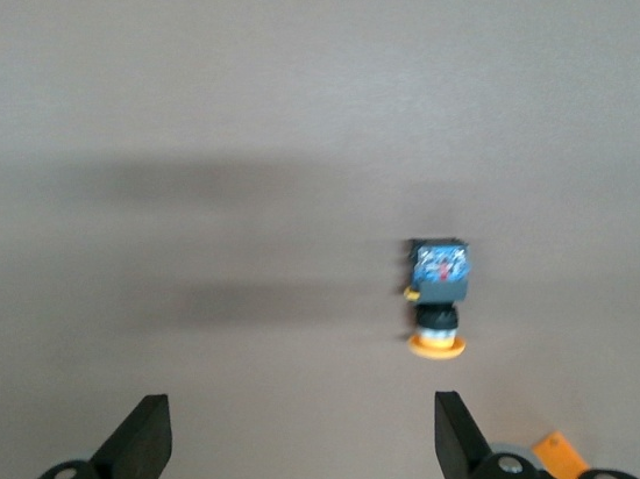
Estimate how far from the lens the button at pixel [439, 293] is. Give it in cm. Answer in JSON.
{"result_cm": 29.1}
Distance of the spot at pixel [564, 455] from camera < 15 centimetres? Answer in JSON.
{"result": false}
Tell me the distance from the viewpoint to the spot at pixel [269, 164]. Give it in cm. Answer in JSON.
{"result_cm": 29.8}
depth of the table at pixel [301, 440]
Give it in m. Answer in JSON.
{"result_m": 0.342}
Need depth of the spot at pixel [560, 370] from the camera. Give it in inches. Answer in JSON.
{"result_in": 13.1}
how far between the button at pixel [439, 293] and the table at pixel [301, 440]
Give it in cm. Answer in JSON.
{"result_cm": 15.7}
